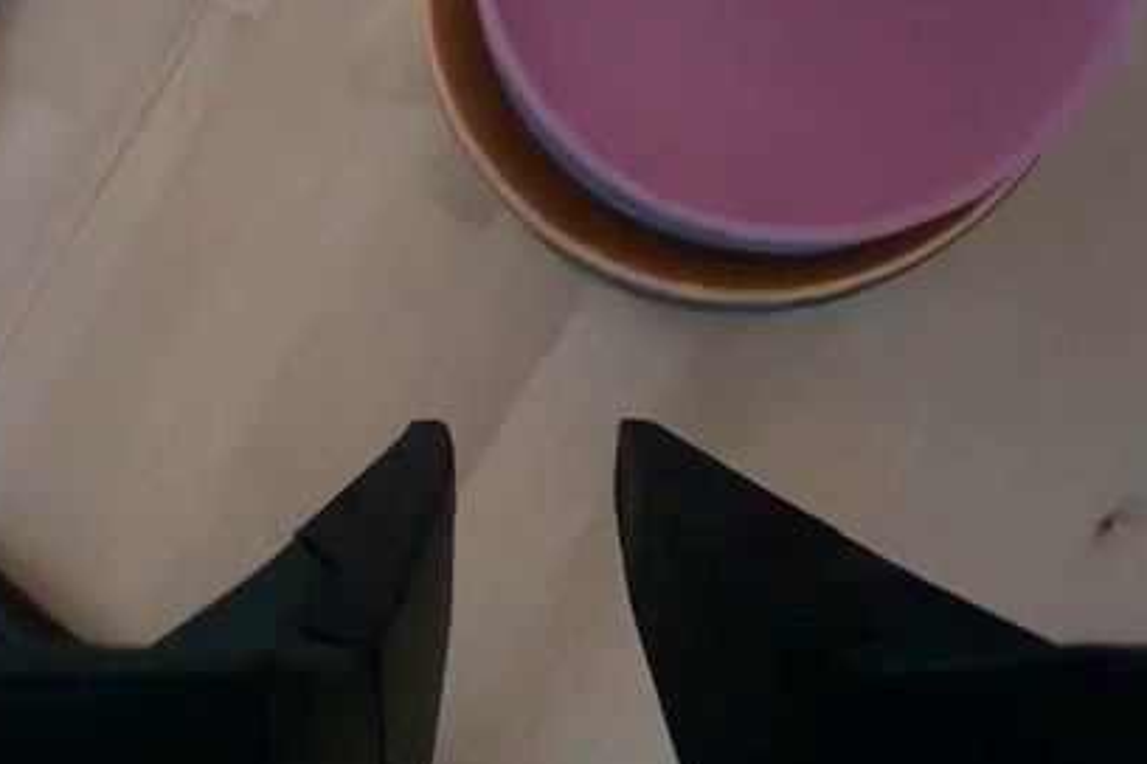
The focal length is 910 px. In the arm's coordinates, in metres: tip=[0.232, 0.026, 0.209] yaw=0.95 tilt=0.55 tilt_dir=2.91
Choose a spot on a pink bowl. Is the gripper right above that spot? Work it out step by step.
Pink bowl: pixel (794, 7)
Spot straight below the gripper: (633, 456)
Gap right in the picture ≈ 0.046 m
Gap up in the picture ≈ 0.108 m
Picture right, in the arm's axes = (cos(yaw), sin(yaw)) = (cos(0.95), sin(0.95)) = (0.582, 0.813)
Picture up, in the arm's axes = (-sin(yaw), cos(yaw)) = (-0.813, 0.582)
Move = gap right * picture right + gap up * picture up = 0.046 * (0.582, 0.813) + 0.108 * (-0.813, 0.582) = (-0.061, 0.100) m
Goal = tip + move = (0.232, 0.026) + (-0.061, 0.100) = (0.171, 0.126) m
Length of the move = sqrt((-0.061)^2 + 0.100^2) = 0.117 m
Lined up (within 0.02 m)? 0.117 >= 0.02, so no
